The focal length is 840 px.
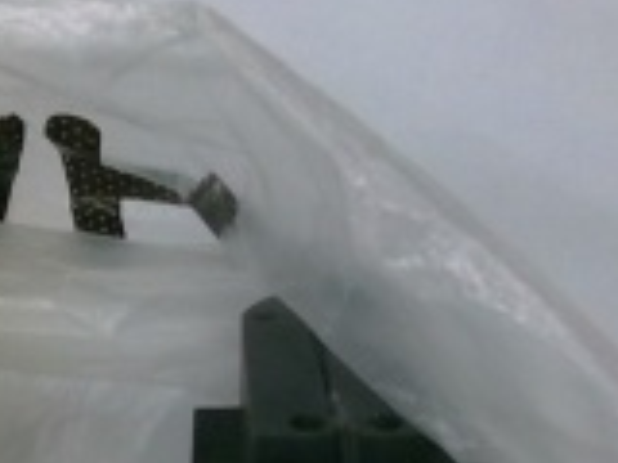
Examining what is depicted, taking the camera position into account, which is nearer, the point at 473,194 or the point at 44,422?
the point at 44,422

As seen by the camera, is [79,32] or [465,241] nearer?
[465,241]

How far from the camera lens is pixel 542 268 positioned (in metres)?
0.118

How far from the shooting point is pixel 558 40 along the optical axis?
0.154 m

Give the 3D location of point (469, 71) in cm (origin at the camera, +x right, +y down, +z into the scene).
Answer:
(2.7, -2.7, 15.2)

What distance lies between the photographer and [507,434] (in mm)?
102

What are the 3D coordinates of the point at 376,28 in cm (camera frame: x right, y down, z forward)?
(1.2, -3.7, 16.0)

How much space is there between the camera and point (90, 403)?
0.107 metres

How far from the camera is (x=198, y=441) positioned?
0.277ft

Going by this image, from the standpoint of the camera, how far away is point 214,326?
114 mm

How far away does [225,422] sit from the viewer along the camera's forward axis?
0.283ft

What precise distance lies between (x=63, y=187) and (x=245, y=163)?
2.9 cm

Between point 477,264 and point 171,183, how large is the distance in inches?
1.91

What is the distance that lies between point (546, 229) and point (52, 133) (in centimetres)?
8.1

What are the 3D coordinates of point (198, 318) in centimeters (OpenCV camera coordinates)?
(-1.5, 1.2, 11.5)

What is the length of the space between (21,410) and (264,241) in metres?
0.042

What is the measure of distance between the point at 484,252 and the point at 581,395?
0.024 metres

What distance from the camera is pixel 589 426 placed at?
98mm

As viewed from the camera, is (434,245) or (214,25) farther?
(214,25)

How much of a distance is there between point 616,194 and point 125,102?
0.081m

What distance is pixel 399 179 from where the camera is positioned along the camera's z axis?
0.420 feet
